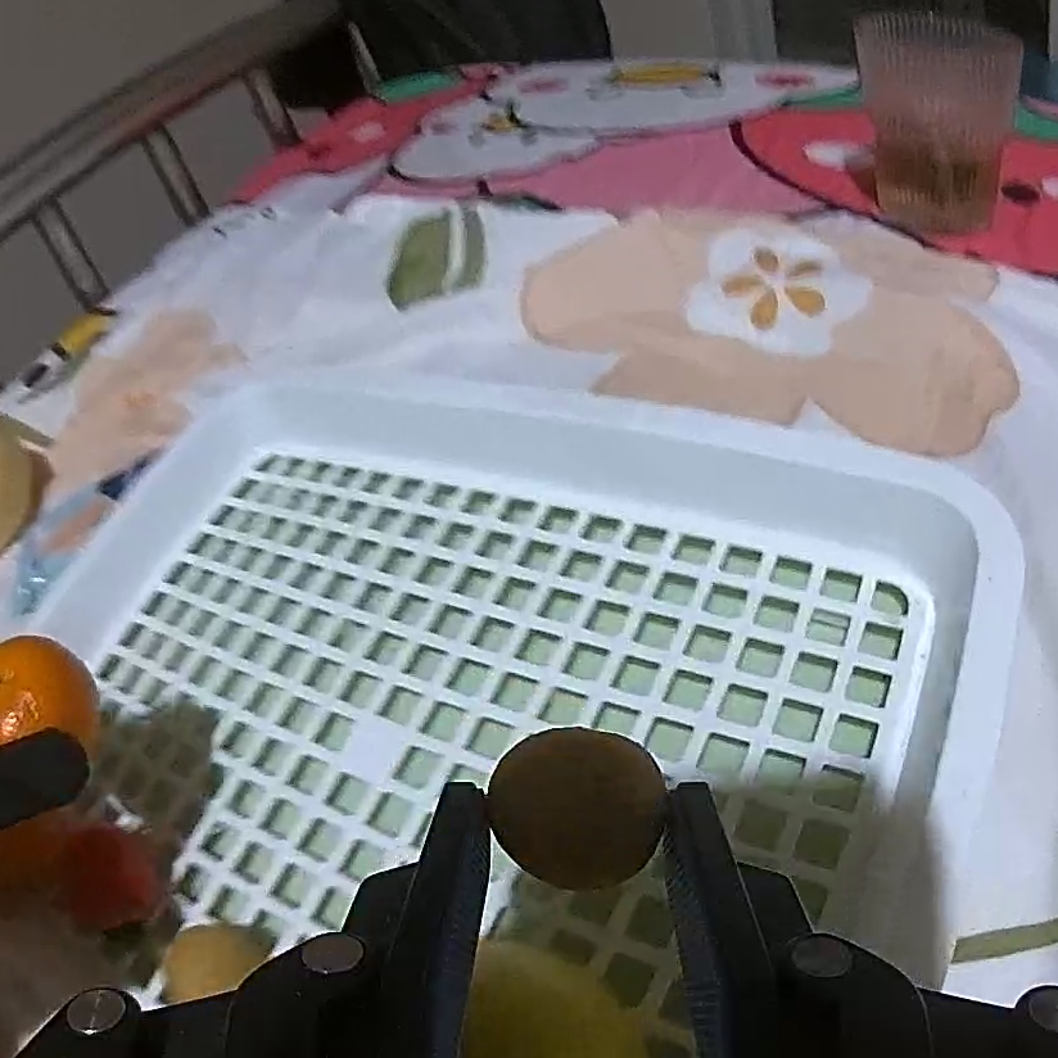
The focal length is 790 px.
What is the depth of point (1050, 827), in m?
0.173
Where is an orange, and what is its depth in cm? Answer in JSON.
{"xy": [27, 687], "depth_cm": 15.8}
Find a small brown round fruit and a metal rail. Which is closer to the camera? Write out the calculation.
Small brown round fruit: at (575, 803), depth: about 11.5 cm
Metal rail: at (27, 189), depth: about 48.5 cm
Comparison: 11.5 < 48.5
Answer: small brown round fruit
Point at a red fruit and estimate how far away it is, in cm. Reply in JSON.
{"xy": [112, 884], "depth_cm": 18.3}
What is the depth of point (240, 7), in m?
1.208
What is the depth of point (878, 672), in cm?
20.4
